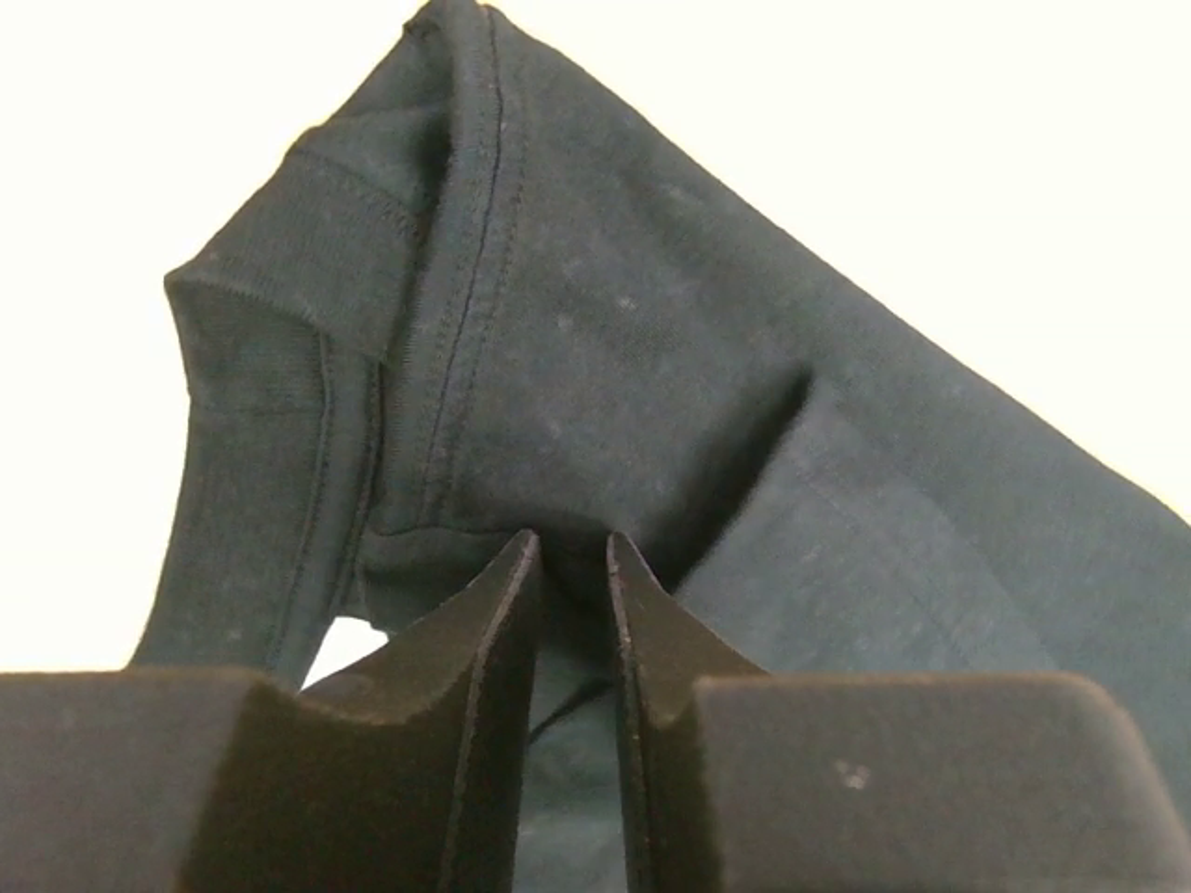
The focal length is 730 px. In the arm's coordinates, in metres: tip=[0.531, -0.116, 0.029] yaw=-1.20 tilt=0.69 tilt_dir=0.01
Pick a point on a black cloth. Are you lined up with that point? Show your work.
Black cloth: at (490, 317)
Spot straight below the gripper: (569, 547)
Offset right in the image ≈ -0.015 m
Offset up in the image ≈ 0.047 m
Image right, in the arm's axes = (cos(yaw), sin(yaw)) = (cos(-1.20), sin(-1.20)) = (0.362, -0.932)
Image up, in the arm's axes = (-sin(yaw), cos(yaw)) = (0.932, 0.362)
Move = offset right × image right + offset up × image up = -0.015 × (0.362, -0.932) + 0.047 × (0.932, 0.362) = (0.038, 0.031) m
Target = tip + move = (0.531, -0.116) + (0.038, 0.031) = (0.569, -0.085) m
Distance to move = √(0.038² + 0.031²) = 0.049 m
Lined up (within 0.02 m)? 0.049 ≥ 0.02, so no
